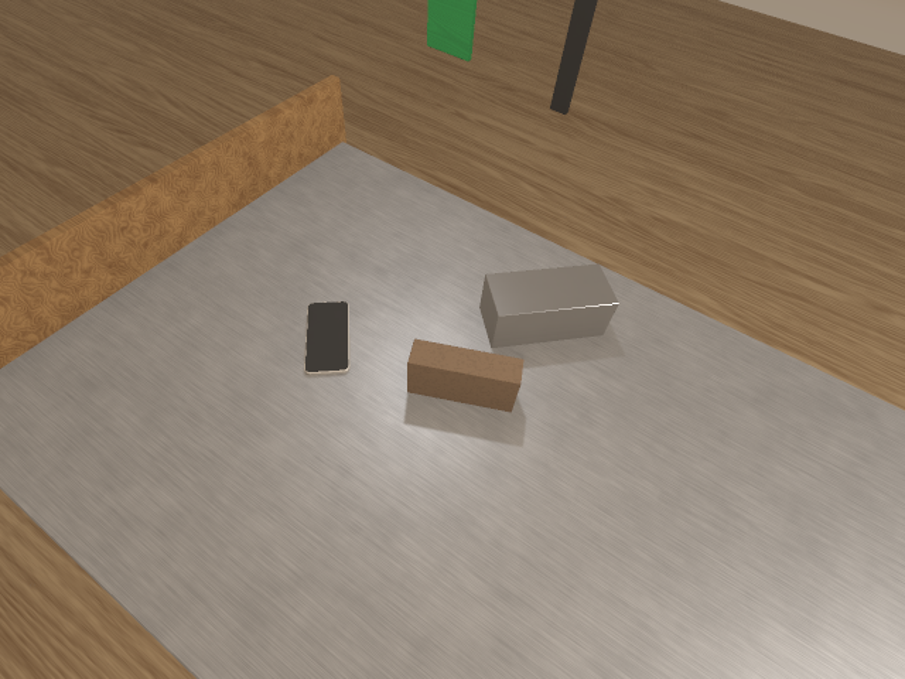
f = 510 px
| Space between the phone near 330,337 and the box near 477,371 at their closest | 3.9 in |
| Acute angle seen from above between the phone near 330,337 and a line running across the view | 83 deg |
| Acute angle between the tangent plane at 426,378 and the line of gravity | 0 deg |
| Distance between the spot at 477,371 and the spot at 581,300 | 8.7 in |
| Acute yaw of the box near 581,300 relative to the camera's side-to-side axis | 11 deg |
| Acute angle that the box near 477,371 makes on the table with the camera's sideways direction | 10 deg |
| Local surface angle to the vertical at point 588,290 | 90 deg |
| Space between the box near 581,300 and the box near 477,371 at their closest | 2.7 in |
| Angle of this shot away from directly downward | 37 deg |
